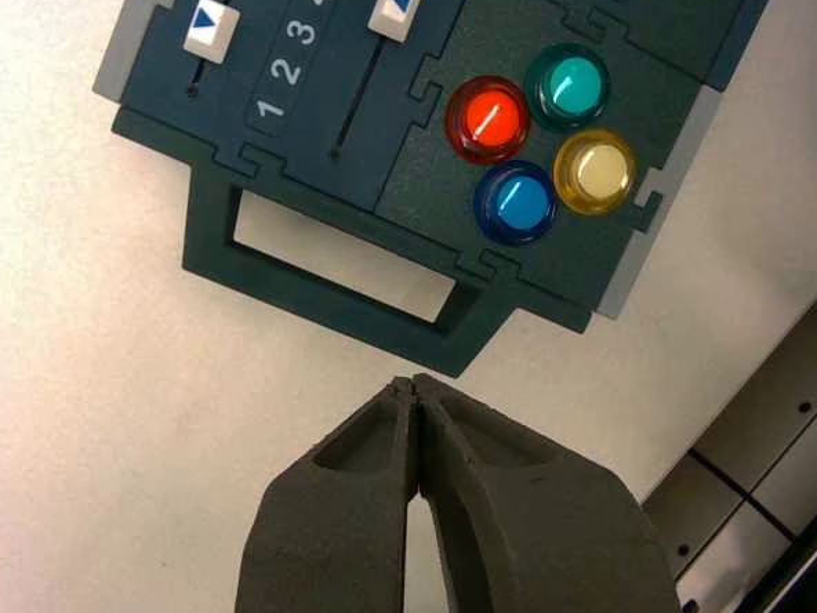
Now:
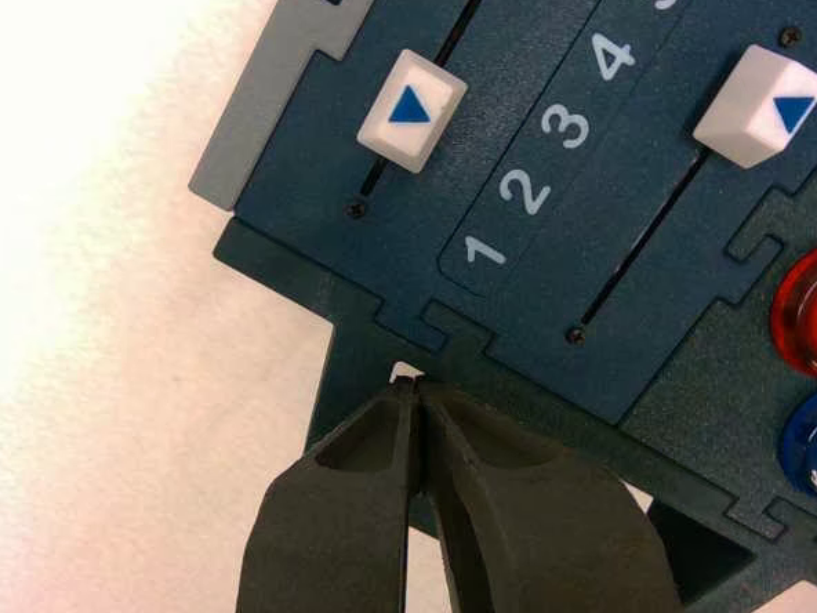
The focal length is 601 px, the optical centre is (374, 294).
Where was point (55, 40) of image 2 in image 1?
out of view
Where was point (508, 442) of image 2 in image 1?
on the gripper
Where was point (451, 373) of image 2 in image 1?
moved
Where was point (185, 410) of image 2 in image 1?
out of view
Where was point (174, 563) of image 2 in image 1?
out of view
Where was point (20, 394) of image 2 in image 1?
out of view
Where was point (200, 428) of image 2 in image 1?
out of view
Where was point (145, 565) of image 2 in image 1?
out of view
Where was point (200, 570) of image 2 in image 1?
out of view
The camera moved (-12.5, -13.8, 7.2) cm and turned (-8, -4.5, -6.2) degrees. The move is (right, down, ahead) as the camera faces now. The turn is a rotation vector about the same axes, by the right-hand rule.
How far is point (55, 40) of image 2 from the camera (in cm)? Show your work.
Same point in image 1: out of view, so can't triangulate
Estimated depth ≈ 19.2 cm
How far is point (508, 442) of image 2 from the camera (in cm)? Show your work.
Same point in image 1: it moves with the camera, so can't triangulate
Estimated depth ≈ 9.7 cm
